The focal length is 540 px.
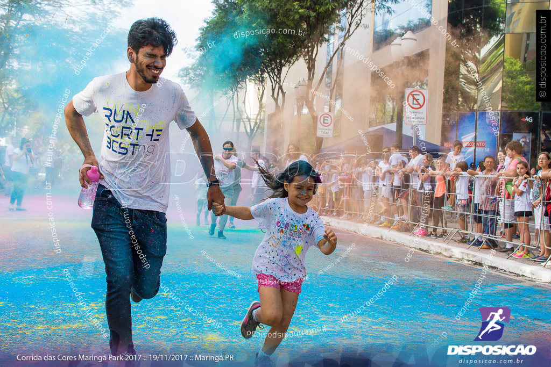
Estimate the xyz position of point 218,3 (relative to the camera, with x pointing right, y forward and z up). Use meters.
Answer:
(-0.61, 5.83, 1.94)

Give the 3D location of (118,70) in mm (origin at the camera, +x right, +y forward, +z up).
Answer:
(-1563, 5383, 1128)

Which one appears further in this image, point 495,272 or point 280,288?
point 495,272

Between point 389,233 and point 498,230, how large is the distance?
2.06 meters

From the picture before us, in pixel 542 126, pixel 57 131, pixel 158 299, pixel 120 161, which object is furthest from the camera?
pixel 542 126

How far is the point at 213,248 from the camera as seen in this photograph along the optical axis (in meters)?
7.16

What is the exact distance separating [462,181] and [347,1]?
572 centimetres

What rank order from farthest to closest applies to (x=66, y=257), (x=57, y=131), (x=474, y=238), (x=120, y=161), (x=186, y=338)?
(x=57, y=131) > (x=474, y=238) > (x=66, y=257) > (x=186, y=338) > (x=120, y=161)

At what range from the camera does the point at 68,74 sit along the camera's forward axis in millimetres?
6938

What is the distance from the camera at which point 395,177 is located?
1009 centimetres

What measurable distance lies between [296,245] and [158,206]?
803 mm

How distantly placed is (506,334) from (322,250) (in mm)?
1808

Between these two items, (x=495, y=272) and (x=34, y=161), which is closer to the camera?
(x=495, y=272)

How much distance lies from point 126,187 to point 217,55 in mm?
3979

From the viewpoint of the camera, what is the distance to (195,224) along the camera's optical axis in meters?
10.2

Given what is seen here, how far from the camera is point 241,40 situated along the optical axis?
8.55 m

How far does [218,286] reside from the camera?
4.95m

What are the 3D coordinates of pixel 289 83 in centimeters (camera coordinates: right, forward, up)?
(33, 1255, 232)

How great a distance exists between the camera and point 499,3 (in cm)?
1677

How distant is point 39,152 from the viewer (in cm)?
1123

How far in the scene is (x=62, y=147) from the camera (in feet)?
40.7

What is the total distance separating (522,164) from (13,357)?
6.75 m

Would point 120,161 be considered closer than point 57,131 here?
Yes
